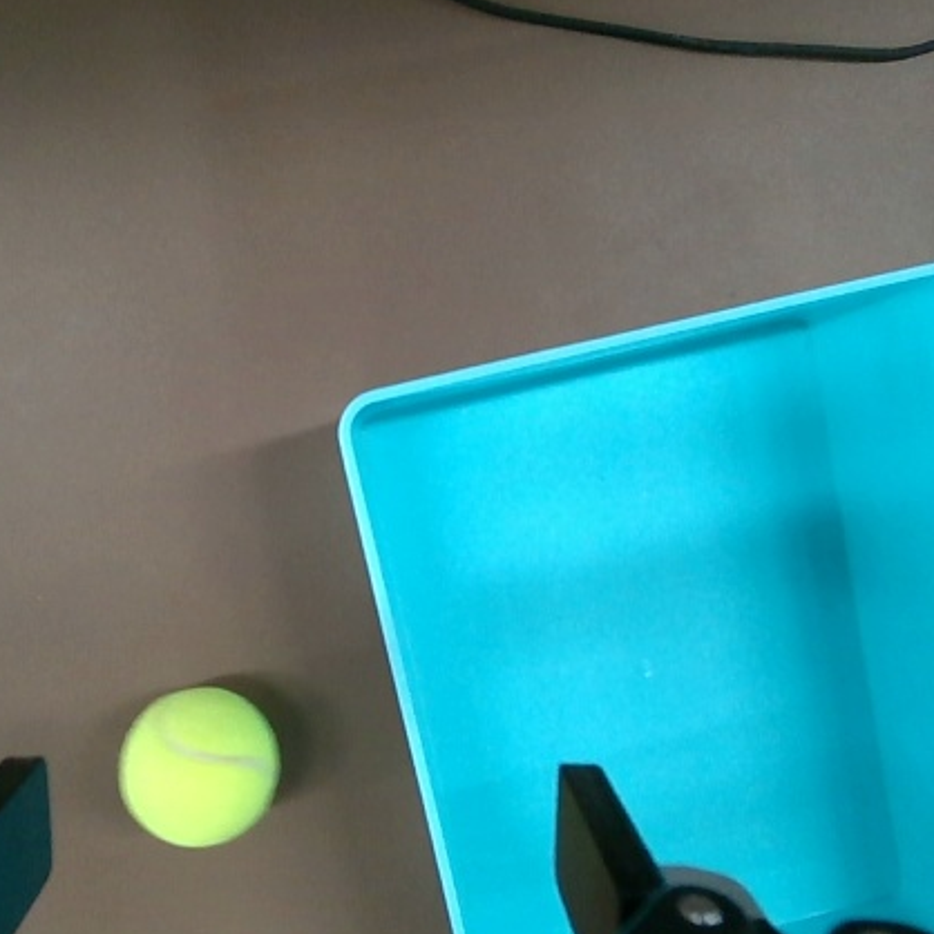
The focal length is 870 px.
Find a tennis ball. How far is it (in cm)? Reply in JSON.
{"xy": [197, 769], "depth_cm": 36.3}
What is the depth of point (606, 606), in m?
0.41
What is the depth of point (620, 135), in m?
0.40
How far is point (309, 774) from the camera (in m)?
0.41
